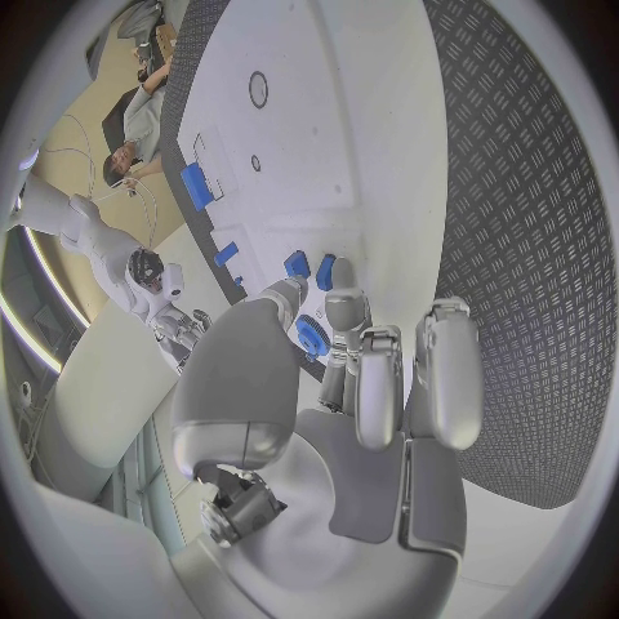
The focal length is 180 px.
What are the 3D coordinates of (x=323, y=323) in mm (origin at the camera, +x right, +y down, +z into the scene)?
(14, 12, 215)

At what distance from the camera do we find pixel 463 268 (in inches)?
3.23

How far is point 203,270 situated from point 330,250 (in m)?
1.565

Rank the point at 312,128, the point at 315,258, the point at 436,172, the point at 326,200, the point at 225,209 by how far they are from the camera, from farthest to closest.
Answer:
1. the point at 225,209
2. the point at 315,258
3. the point at 326,200
4. the point at 312,128
5. the point at 436,172

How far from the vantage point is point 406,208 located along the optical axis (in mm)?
80

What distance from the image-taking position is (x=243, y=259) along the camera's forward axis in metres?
0.258

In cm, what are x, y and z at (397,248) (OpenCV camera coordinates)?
(5.3, -3.1, 9.8)

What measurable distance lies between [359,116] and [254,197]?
0.419 feet

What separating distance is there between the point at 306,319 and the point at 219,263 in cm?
14.6

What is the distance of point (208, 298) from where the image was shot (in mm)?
1378

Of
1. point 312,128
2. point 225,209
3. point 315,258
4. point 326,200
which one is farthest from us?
point 225,209

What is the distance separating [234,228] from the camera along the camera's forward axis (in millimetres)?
228

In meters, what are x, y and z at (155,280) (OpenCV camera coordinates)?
(-0.299, -0.047, 0.256)

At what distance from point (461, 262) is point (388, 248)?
0.152 ft

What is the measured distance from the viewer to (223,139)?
13.8 centimetres

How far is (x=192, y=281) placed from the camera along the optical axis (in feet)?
4.256

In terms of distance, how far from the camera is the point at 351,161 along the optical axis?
8.3cm

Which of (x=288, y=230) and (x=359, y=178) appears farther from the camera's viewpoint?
(x=288, y=230)

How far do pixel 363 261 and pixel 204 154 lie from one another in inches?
7.84

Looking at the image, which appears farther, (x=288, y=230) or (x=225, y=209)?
(x=225, y=209)

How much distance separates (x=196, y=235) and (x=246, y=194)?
1.576 feet

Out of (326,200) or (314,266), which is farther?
(314,266)

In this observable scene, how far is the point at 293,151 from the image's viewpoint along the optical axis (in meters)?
0.100
